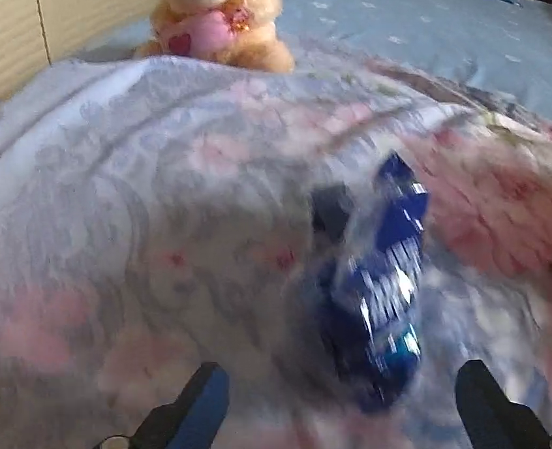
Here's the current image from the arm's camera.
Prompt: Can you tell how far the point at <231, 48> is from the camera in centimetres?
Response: Roughly 39.5 cm.

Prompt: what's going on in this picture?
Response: a gripper is held over a floral fabric with a shiny dark blue wrapper on it, and a plush toy sits in the background.

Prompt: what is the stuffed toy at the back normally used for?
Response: cuddling, playing or decoration

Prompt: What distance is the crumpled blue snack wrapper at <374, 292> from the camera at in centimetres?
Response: Roughly 12.6 cm.

